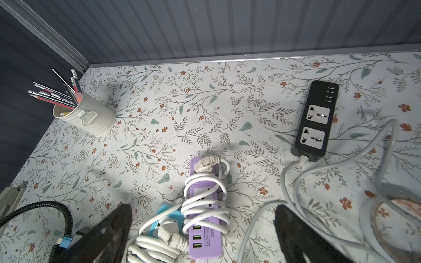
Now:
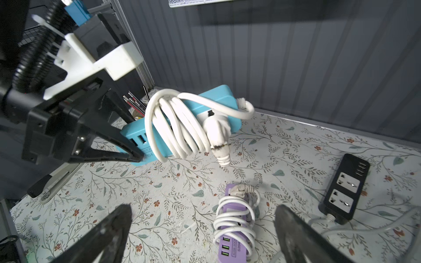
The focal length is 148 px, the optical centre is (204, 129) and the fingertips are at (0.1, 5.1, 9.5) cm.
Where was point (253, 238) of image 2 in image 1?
[227, 214]
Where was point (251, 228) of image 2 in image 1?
[224, 205]
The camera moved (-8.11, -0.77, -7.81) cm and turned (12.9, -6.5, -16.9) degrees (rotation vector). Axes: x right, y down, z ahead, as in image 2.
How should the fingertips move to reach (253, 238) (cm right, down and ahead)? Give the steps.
Match in image 1: (227, 214)
Lens distortion: small
With the camera's turn undone = (227, 214) rotated by (-12.9, 6.5, 16.9) degrees = (213, 274)
Parallax in x = 213 − 253 = -40 px
Pixels from centre = 213 − 204 = 9 px
Depth = (focal length × move right − pixels from centre × move ahead) / parallax = (148 × (-8.11) − 9 × (-7.81)) / (-40) = (-1200.28 − (-70.29)) / (-40) = -1129.99 / (-40) = 28.2 cm
Right of the camera ≈ 9.5 cm
Down from the camera ≈ 19.6 cm
From the fingertips = (right, down, depth) − fingertips = (9.5, 19.6, 28.2) − (0.1, 5.1, 9.5) = (9.4, 14.5, 18.7) cm
If I closed now, would that point be between the fingertips? no
